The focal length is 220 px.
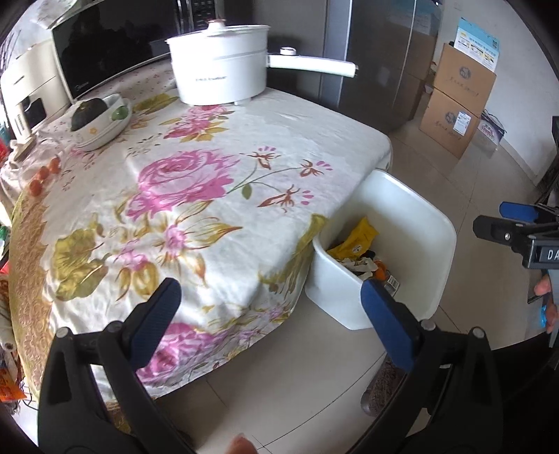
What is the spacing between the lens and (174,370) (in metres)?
0.186

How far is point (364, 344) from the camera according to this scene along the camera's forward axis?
1.373ft

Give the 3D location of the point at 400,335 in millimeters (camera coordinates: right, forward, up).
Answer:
(52, 64, -46)

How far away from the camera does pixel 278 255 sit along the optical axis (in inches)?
8.42

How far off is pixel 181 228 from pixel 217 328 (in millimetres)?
121

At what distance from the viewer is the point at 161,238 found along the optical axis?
23.3cm

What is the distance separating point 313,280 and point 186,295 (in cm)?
24.8

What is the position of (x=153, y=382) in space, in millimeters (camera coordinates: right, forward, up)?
(-142, 176, -199)

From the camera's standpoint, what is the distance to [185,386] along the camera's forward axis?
0.360 m

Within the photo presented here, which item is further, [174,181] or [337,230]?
[337,230]

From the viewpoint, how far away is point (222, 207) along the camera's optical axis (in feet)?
0.825

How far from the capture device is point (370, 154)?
313 mm

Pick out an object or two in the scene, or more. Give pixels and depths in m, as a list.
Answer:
- table (217, 196): 0.262 m

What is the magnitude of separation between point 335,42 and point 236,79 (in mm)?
274

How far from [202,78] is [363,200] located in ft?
1.374

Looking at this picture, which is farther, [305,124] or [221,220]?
[305,124]

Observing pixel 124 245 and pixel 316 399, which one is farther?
pixel 316 399

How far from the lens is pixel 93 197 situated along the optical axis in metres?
0.275
